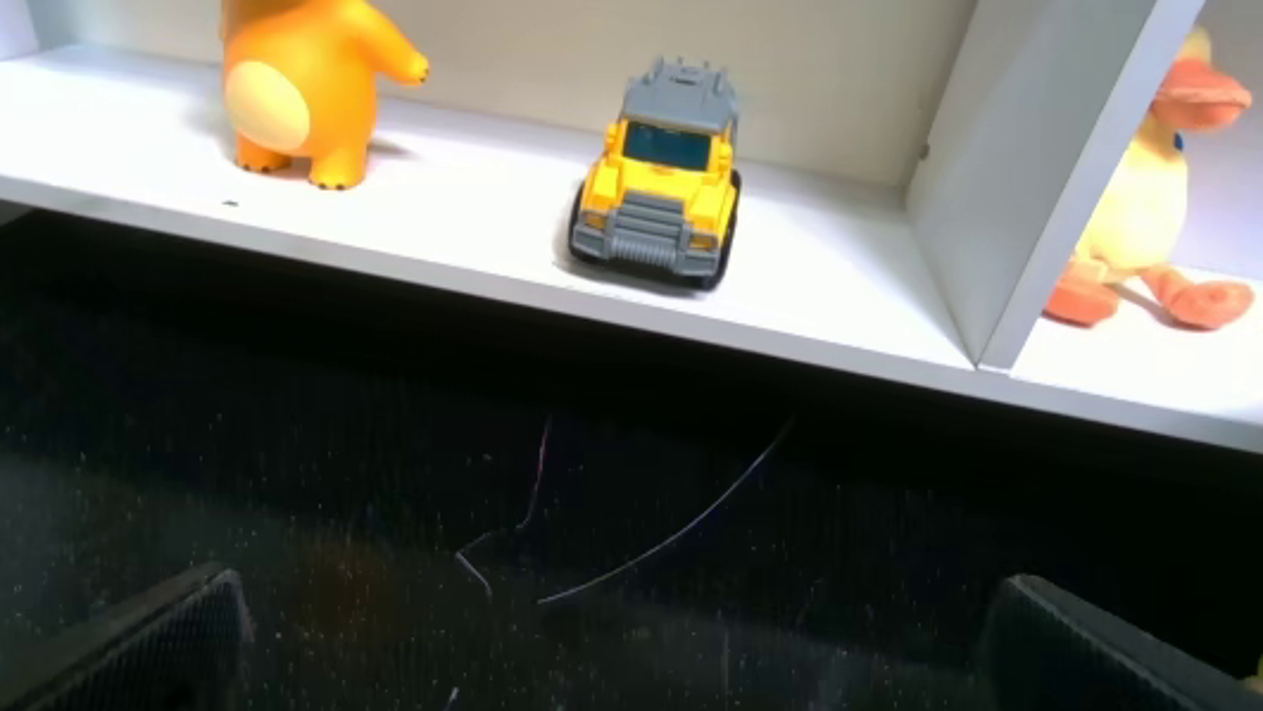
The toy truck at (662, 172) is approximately 53 millimeters in width.
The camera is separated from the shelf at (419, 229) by 322 millimeters.
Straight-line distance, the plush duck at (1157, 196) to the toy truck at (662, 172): 218 millimeters.
